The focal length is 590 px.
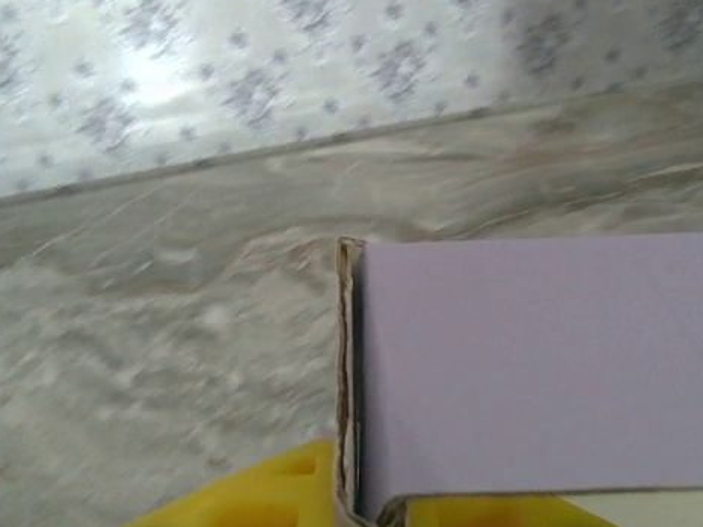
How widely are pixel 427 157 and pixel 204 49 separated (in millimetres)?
183

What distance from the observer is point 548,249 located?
0.076m

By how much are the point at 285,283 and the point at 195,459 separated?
0.114m

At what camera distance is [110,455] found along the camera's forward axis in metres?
0.263

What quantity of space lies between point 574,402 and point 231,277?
0.989 feet

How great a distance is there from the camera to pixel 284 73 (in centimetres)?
45.0

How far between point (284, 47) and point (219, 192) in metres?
0.120

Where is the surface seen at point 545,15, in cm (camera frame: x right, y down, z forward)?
(14.8, -18.9, 44.5)

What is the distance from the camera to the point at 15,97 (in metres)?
0.438

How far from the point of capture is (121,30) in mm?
417

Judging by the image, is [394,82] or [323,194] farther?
[394,82]

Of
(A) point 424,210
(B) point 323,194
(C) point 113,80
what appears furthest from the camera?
(C) point 113,80

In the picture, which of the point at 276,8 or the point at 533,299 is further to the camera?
the point at 276,8

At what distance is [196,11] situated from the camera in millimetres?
415

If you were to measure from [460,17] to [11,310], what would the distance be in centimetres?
36.6

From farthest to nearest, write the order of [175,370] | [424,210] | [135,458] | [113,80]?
[113,80] > [424,210] > [175,370] > [135,458]

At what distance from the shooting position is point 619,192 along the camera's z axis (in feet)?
1.170

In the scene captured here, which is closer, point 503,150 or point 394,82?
point 503,150

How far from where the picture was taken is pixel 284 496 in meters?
0.072

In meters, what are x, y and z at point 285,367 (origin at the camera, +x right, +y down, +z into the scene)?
(-0.032, 0.050, 0.288)

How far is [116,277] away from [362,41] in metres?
0.245

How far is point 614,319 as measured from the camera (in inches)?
2.66

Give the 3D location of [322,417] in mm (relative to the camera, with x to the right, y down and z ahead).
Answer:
(-13, 68, 263)
